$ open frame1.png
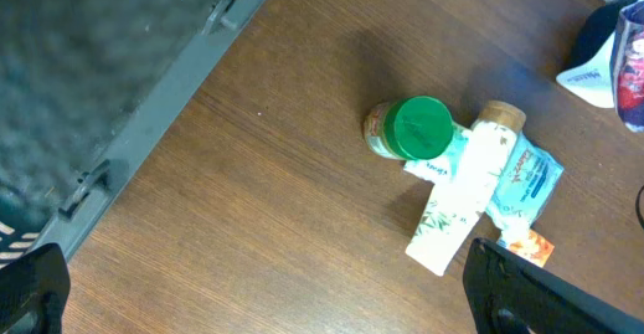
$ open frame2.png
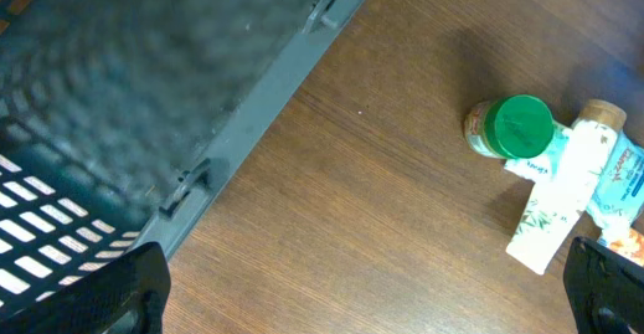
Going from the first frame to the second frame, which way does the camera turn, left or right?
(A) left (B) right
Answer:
A
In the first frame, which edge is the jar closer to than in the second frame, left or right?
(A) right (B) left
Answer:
B
